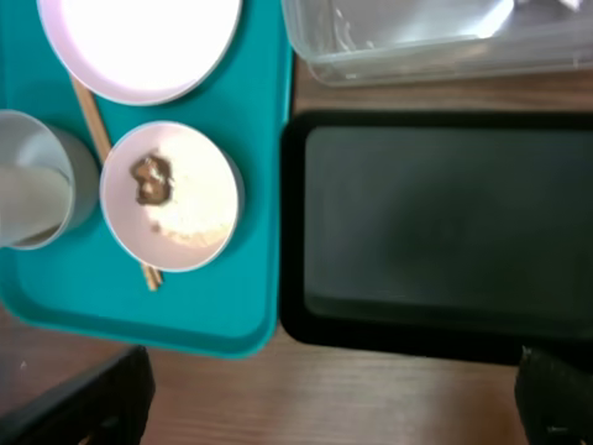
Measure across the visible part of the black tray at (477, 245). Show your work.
Actual size: about 19.5 cm
Edges: (477, 360), (479, 113)
Size in pixels = sqrt((479 - 477)^2 + (360 - 113)^2) = 247 px
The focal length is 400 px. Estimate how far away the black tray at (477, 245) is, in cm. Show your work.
Distance = focal length * actual size / size in pixels = 400 * 19.5 / 247 = 31.6 cm
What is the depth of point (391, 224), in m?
0.337
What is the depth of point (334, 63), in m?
0.284
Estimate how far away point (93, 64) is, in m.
0.354
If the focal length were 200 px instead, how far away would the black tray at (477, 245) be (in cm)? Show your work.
Distance = focal length * actual size / size in pixels = 200 * 19.5 / 247 = 15.8 cm
